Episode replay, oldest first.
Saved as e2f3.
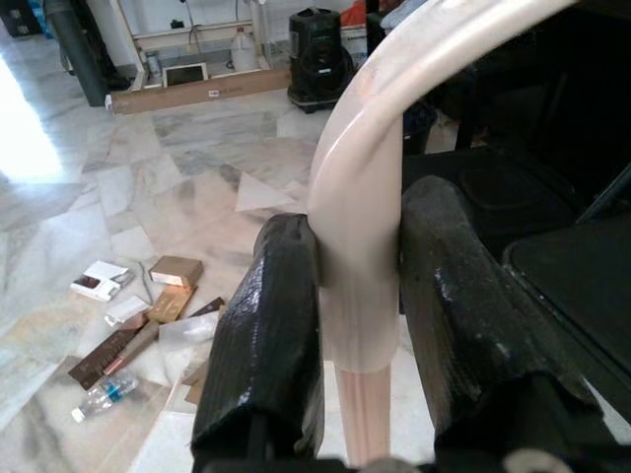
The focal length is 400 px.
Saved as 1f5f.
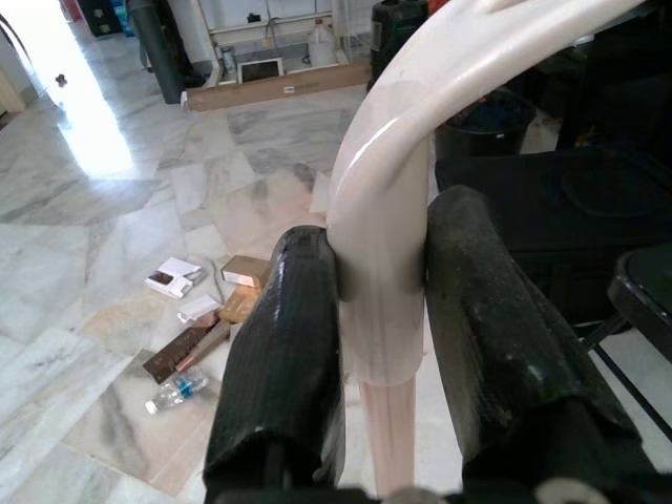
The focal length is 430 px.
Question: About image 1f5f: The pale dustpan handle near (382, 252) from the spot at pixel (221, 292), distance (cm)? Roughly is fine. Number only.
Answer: 116

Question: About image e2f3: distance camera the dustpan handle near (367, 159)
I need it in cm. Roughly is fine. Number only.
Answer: 7

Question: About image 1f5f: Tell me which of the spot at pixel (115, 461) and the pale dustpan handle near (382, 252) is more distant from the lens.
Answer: spot at pixel (115, 461)

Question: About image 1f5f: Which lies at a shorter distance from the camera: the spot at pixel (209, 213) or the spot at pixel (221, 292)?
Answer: spot at pixel (221, 292)

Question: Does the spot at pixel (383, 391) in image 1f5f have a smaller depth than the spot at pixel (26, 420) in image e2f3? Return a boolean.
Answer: true

